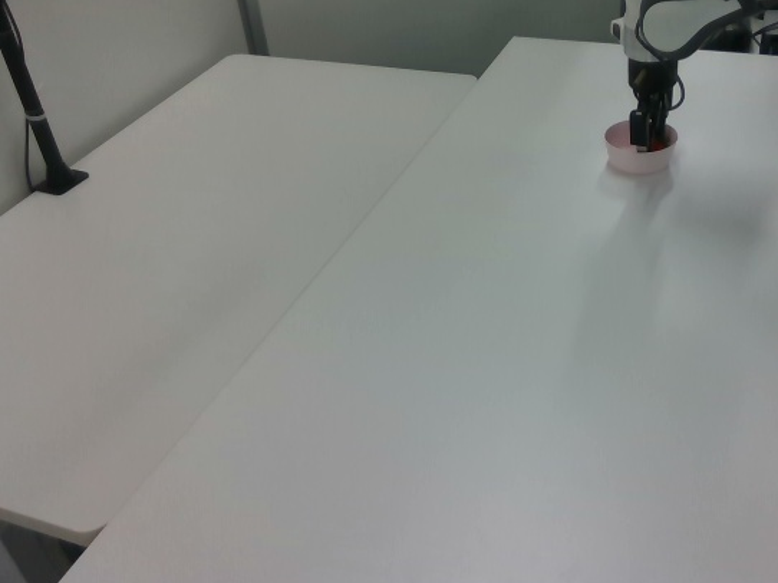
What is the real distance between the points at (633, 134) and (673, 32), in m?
0.241
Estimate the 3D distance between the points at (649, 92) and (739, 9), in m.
0.261
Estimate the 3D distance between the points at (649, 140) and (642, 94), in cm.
7.5
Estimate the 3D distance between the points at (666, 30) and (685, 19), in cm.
2.8
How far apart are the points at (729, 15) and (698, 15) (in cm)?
3.9
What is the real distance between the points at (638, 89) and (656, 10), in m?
0.211
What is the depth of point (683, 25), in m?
1.120
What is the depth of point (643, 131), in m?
1.339
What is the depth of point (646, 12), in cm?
114.8
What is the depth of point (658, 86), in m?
1.320
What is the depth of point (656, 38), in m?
1.150
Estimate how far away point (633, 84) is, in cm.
133.7
